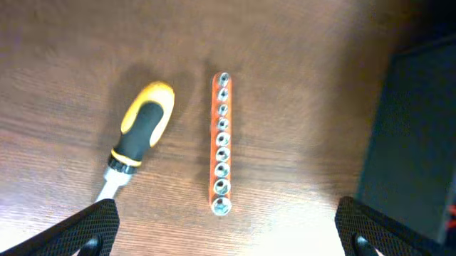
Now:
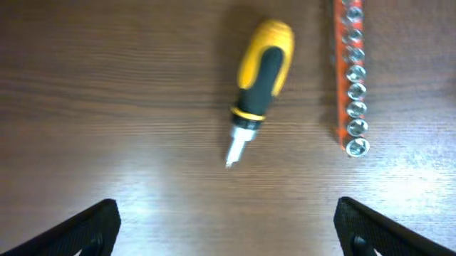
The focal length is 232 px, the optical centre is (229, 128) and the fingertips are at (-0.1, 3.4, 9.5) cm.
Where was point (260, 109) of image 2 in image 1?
[137, 154]
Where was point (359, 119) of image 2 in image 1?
[224, 179]
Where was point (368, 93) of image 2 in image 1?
[237, 160]
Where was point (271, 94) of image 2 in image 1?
[149, 144]
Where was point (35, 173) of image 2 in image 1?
out of view
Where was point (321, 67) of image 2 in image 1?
[201, 131]
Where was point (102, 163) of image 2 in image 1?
out of view
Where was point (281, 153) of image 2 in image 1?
[155, 207]
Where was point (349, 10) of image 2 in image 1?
[221, 90]
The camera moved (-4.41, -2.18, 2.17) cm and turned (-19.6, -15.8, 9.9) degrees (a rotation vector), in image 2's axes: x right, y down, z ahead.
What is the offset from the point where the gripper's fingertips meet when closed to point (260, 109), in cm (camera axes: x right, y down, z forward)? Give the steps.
Match in image 1: (137, 154)
Lens distortion: small
Corrected for the turn = (137, 154) rotated by (19.6, 15.8, -9.9) degrees = (204, 84)
Parallax in x = 204 − 260 = -56 px
Pixels from centre = 204 − 229 = -25 px
Depth = (focal length × move right − pixels from centre × move ahead) ÷ parallax = (232 × (-4.41) − (-25) × 2.17) ÷ (-56) = (-1023.12 − (-54.25)) ÷ (-56) = -968.87 ÷ (-56) = 17.3 cm
Right of the camera = (x − centre x) × depth ÷ focal length = (260 − 229) × 17.3 ÷ 232 = 2.3 cm
Down from the camera = (y − centre y) × depth ÷ focal length = (109 − 128) × 17.3 ÷ 232 = -1.4 cm
Offset = (right, down, depth) − fingertips = (2.3, -1.4, 17.3) − (-0.1, 3.4, 9.5) = (2.4, -4.8, 7.8) cm
If I closed now, would that point be between the fingertips? no
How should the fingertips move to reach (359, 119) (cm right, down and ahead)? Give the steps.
Match in image 1: (224, 179)
Lens distortion: small
Corrected for the turn = (224, 179) rotated by (19.6, 15.8, -9.9) degrees = (291, 93)
Parallax in x = 291 − 359 = -68 px
Pixels from centre = 291 − 229 = 62 px
Depth = (focal length × move right − pixels from centre × move ahead) ÷ parallax = (232 × (-4.41) − 62 × 2.17) ÷ (-68) = (-1023.12 − 134.54) ÷ (-68) = -1157.66 ÷ (-68) = 17.0 cm
Right of the camera = (x − centre x) × depth ÷ focal length = (359 − 229) × 17.0 ÷ 232 = 9.5 cm
Down from the camera = (y − centre y) × depth ÷ focal length = (119 − 128) × 17.0 ÷ 232 = -0.7 cm
Offset = (right, down, depth) − fingertips = (9.5, -0.7, 17.0) − (-0.1, 3.4, 9.5) = (9.6, -4.1, 7.5) cm
If I closed now, would that point be between the fingertips? no
